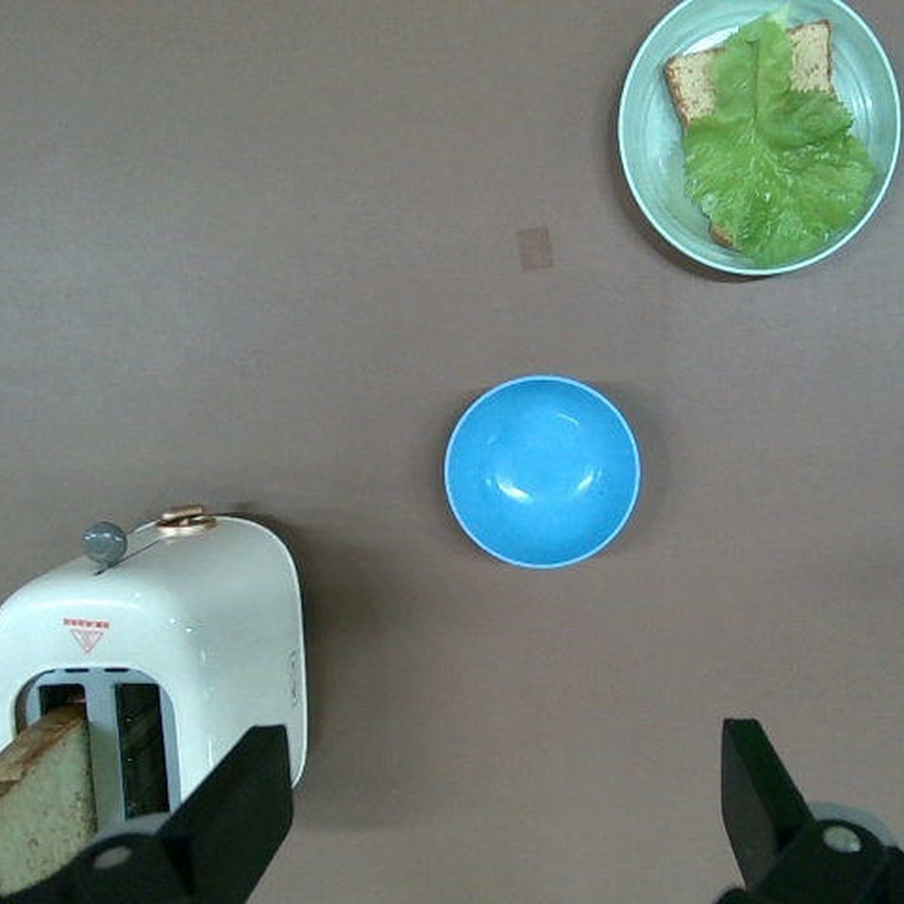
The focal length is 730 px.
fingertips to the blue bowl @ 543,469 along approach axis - 39 cm.
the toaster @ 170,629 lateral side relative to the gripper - Left.
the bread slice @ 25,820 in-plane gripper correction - Left: 27 cm and down: 14 cm.
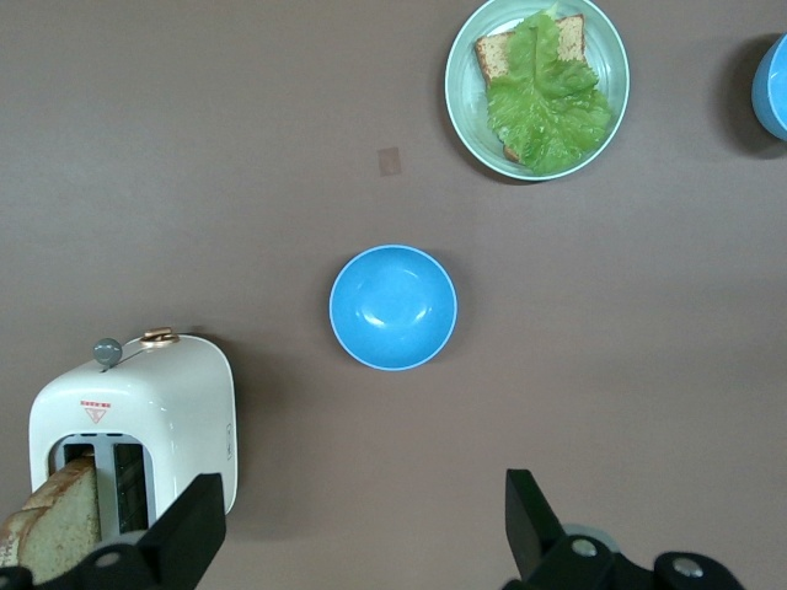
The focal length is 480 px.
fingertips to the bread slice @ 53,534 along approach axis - 20 cm.
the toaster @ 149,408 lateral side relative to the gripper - Left.
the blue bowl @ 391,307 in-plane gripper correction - Right: 0 cm and up: 2 cm.
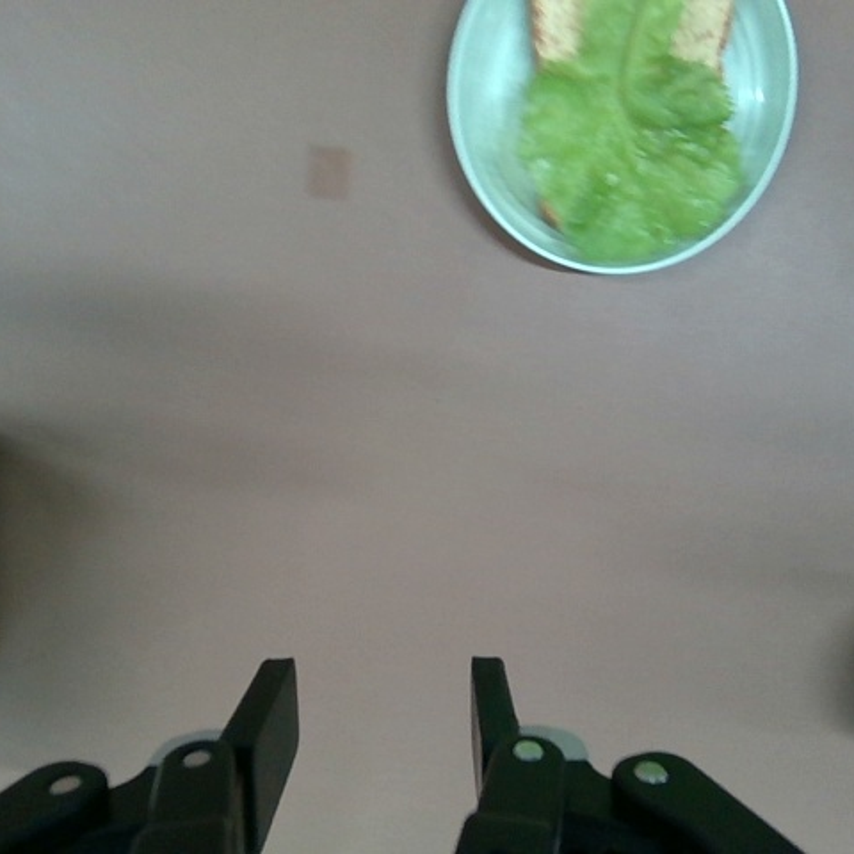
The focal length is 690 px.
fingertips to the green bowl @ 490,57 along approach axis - 25 cm.
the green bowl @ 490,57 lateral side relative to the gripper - Right.
